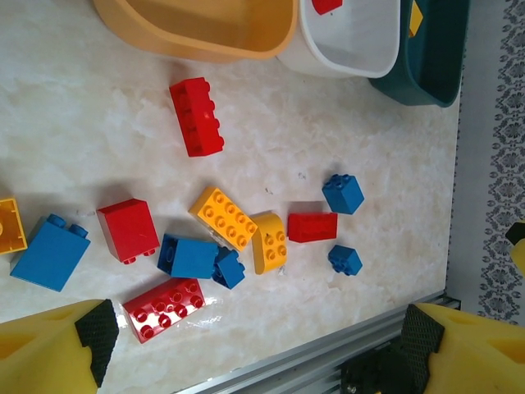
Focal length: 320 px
- The gripper needs to line up with the blue brick @ 343,258; what side-to-side move does that take? Measure in meters. Digits only. Count right as positive.
= 0.107
- The gripper needs to line up with the big blue block @ 46,264; what side-to-side move does that take? Measure in meters. Digits only. Positive means right.
= -0.139
- The gripper needs to line up with the white tub @ 349,41; what side-to-side move does that take? Measure in meters. Digits only. Positive means right.
= 0.115
- The gripper needs to line up with the orange tub @ 207,30; what side-to-side move does that take? Measure in meters. Digits only. Use signs: + is right.
= -0.049
